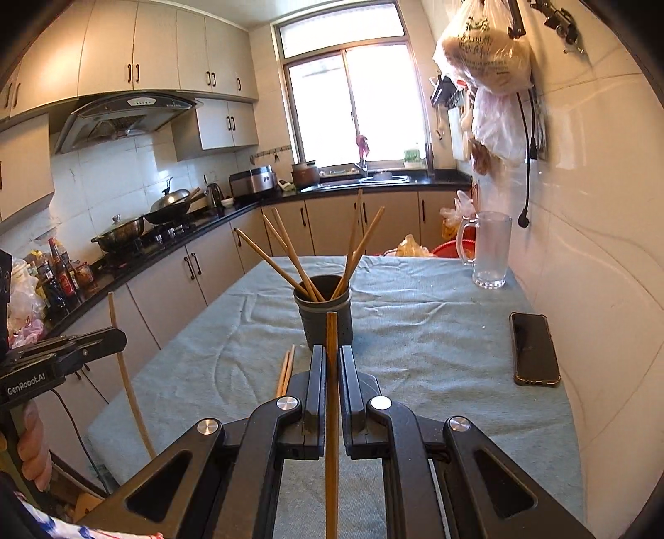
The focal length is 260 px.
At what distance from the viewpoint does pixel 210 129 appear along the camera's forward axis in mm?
1443

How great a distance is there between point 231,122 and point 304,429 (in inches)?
87.22

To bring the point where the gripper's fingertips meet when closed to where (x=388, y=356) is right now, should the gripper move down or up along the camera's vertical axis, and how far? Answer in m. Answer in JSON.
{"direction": "down", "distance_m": 0.067}

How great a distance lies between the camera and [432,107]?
1469 mm

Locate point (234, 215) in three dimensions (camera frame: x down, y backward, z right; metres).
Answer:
(-0.446, -1.484, -0.583)

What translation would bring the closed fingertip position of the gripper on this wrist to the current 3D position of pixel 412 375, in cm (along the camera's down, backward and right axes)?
(8.5, -19.1, 11.6)

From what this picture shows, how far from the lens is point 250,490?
4.3 cm

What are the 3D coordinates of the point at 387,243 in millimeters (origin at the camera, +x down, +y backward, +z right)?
(-278, -1597, 390)

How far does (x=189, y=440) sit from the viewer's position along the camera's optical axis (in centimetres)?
5.5

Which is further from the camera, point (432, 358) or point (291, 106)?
point (291, 106)

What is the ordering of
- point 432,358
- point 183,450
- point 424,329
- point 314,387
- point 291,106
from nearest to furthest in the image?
point 183,450
point 314,387
point 432,358
point 424,329
point 291,106

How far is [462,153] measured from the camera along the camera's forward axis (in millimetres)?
1261

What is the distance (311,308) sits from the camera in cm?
34.0

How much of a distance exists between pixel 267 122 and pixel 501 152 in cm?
204.5

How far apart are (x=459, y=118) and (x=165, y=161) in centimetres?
200.5

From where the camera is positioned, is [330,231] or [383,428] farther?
[330,231]

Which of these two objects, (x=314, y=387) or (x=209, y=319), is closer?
(x=314, y=387)

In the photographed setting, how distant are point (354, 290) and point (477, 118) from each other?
61.5 centimetres

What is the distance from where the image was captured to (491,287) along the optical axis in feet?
1.511

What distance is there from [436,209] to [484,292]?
1.090 m

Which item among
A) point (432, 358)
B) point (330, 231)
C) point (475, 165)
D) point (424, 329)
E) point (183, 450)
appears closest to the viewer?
point (183, 450)

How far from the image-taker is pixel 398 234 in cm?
154.0

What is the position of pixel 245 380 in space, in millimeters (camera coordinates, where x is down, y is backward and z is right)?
(141, -353, -123)

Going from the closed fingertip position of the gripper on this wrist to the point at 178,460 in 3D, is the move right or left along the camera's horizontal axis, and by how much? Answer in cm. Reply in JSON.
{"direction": "left", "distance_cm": 4.2}

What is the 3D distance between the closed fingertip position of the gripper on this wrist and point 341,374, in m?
0.032

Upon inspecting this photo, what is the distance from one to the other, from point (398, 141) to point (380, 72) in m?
0.645

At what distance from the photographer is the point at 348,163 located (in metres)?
2.012
